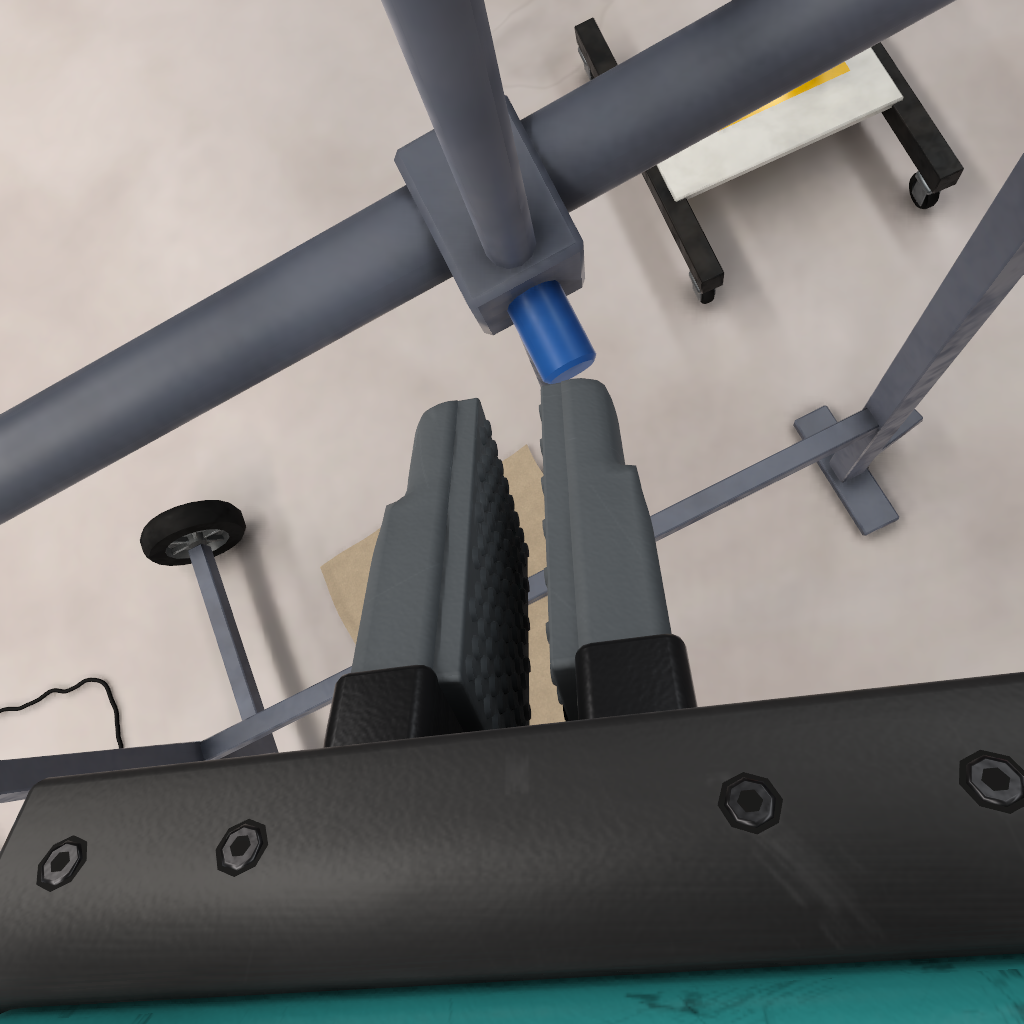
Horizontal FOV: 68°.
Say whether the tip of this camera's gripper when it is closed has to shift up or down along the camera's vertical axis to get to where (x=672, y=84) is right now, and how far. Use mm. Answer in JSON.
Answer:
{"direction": "up", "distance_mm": 155}

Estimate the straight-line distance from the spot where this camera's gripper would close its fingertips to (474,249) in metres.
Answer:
0.181

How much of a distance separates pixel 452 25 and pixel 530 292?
0.496ft

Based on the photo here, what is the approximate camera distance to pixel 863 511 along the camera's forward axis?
3.948 feet

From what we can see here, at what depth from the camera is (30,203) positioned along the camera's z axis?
1788 mm

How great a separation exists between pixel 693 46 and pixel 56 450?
29.9 centimetres

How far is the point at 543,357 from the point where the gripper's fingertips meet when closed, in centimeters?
17.6

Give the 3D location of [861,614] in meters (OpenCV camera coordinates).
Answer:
(0.550, 0.161, 1.188)

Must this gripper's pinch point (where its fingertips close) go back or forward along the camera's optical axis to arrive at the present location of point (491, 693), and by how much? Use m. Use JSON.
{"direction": "back", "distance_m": 0.036}

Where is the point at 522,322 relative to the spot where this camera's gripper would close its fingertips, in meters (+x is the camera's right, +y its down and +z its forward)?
(0.000, -0.069, 0.170)

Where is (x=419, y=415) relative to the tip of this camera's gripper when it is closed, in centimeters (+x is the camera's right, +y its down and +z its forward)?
(-18.0, -17.8, 130.5)

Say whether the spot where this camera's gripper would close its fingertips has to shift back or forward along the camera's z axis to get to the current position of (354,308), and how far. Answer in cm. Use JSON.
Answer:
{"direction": "forward", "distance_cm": 17.5}

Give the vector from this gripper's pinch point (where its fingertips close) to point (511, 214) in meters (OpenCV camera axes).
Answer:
(-0.004, -0.088, 0.108)

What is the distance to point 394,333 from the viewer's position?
1.490 meters

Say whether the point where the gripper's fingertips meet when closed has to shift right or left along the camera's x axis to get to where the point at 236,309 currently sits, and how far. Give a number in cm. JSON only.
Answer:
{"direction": "left", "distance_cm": 11.4}

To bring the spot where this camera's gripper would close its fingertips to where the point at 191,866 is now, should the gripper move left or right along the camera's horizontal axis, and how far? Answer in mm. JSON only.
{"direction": "left", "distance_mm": 32}

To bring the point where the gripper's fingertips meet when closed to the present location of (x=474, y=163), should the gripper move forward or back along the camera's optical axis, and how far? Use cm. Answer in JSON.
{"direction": "forward", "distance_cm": 7.0}

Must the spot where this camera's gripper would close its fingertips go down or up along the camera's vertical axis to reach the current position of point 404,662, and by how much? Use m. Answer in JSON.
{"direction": "down", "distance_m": 0.023}

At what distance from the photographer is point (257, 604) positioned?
55.88 inches

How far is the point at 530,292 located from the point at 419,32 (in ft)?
0.496
